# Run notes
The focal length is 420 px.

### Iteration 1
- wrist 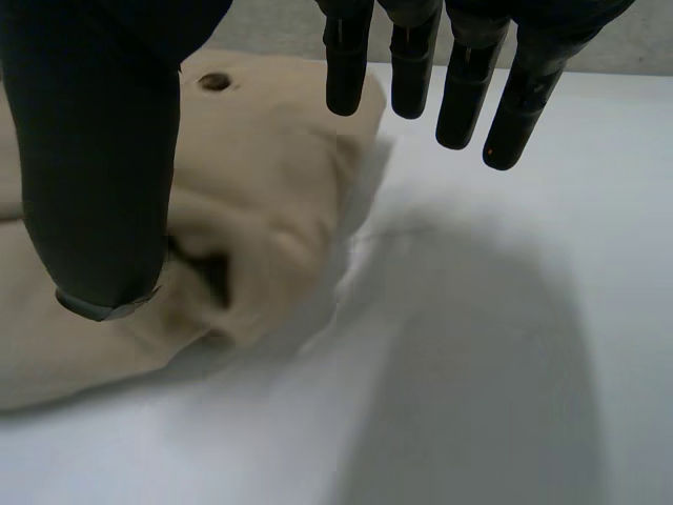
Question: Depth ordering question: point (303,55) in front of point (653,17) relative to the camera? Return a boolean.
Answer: False


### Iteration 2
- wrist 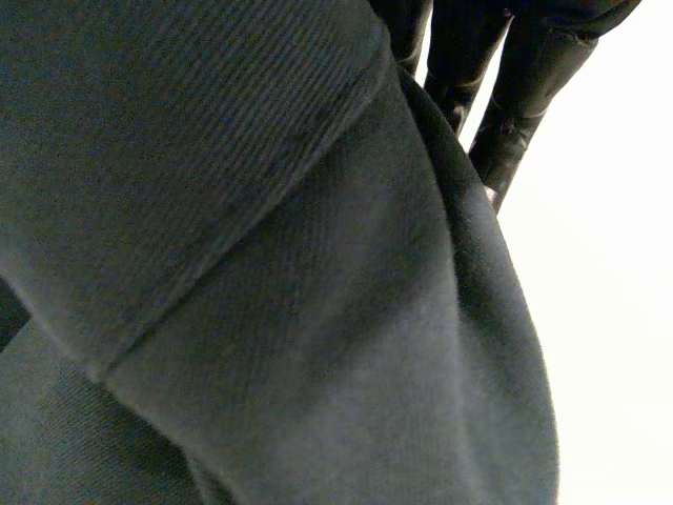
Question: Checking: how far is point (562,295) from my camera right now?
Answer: 46.6 centimeters.

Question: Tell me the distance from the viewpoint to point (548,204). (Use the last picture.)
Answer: 49.1 centimeters.

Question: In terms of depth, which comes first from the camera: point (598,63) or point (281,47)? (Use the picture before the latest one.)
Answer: Point (598,63).

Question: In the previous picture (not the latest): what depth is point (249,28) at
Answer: 72.3 centimeters.

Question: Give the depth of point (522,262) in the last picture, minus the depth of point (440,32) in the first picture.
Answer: -12.0 centimeters.

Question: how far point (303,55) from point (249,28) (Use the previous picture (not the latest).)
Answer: 11.1 centimeters.

